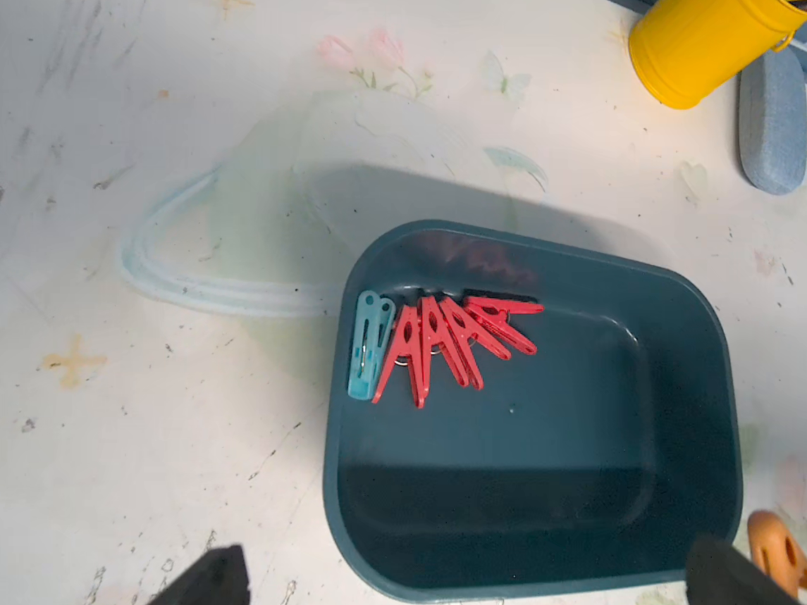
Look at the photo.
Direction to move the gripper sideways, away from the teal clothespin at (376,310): right.
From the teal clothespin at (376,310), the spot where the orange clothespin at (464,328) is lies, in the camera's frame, 5 cm to the right, 1 cm down and 4 cm forward.
